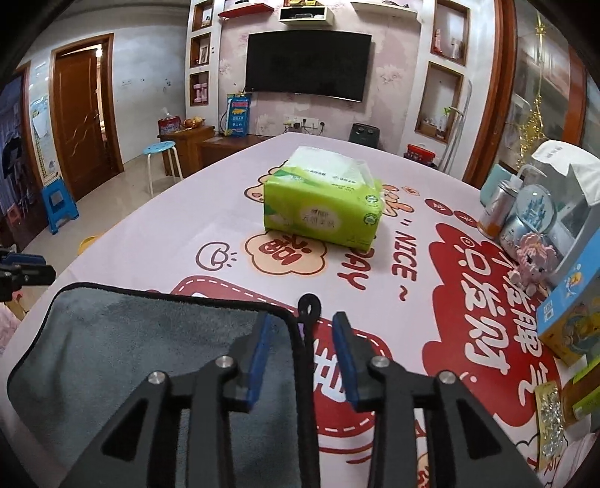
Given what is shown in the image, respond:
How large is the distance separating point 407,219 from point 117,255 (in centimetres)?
42.5

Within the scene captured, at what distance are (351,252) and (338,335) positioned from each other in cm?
17.5

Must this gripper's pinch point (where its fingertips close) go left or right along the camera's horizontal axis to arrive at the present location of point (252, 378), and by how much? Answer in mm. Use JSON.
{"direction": "left", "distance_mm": 19}

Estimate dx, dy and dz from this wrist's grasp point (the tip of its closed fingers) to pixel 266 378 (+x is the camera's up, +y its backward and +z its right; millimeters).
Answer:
(-45, -10, -24)

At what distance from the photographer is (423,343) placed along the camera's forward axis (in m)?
0.18

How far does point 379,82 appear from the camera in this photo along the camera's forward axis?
1.35 meters

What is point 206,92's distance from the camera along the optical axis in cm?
180.5

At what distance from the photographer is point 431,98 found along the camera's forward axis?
1.24 meters

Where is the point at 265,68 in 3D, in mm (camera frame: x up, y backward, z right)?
(1680, -1506, -314)

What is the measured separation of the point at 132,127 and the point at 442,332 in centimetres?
369.3

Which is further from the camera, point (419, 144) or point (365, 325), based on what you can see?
point (419, 144)

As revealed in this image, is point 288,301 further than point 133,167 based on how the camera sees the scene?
No

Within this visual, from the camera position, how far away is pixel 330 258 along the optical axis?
0.25 meters

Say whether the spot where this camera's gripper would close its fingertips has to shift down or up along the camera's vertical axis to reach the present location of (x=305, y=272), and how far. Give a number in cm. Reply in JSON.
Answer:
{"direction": "up", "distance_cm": 2.1}

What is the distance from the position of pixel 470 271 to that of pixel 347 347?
11.02 inches

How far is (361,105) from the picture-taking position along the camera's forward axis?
5.039ft

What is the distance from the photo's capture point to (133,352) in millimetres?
135

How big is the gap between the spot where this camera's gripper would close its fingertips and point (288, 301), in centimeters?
7.8

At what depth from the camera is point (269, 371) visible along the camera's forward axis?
0.471ft

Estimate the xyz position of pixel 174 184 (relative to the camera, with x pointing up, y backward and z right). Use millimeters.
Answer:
(731, -1950, -1253)

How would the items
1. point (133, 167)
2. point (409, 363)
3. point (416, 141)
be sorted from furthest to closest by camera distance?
point (133, 167), point (416, 141), point (409, 363)

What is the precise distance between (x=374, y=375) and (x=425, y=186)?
51.9 centimetres

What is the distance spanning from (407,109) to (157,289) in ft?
6.44

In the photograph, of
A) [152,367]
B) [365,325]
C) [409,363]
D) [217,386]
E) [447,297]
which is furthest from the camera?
[447,297]

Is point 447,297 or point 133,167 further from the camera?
point 133,167

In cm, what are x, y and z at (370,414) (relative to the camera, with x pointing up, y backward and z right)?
(-11.5, -13.4, 5.1)

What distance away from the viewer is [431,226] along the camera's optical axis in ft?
1.09
